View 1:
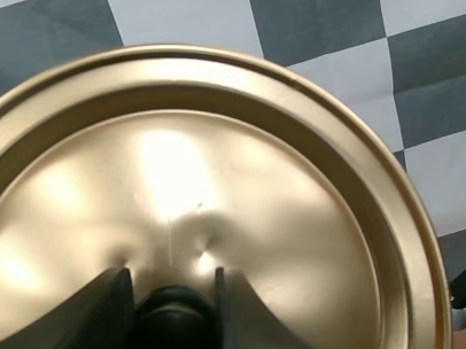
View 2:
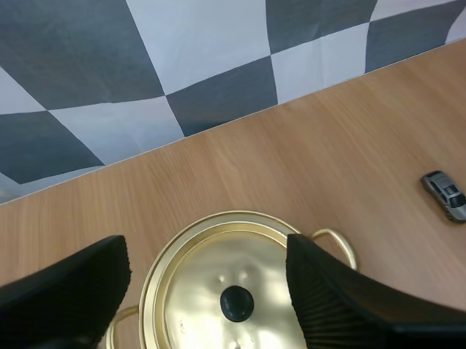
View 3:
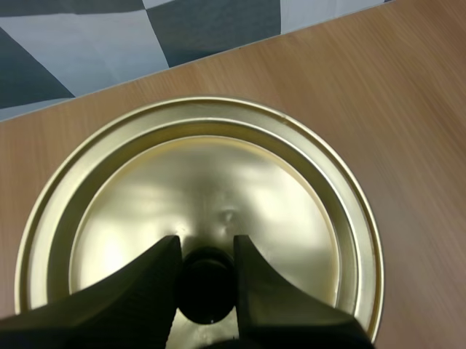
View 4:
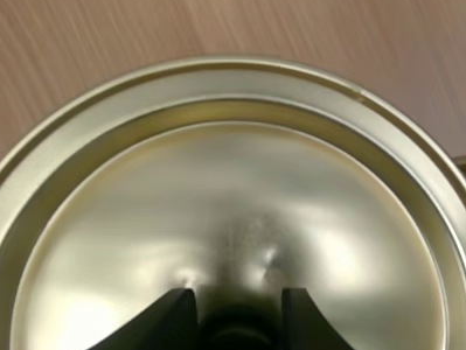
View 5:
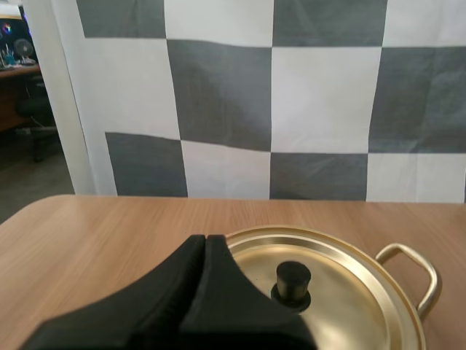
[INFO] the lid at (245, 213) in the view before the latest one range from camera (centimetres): 14.7
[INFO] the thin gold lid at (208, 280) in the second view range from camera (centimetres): 26.6
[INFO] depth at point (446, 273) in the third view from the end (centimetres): 27.1
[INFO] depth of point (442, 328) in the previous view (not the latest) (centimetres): 13.8
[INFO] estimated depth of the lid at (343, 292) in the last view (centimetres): 21.7
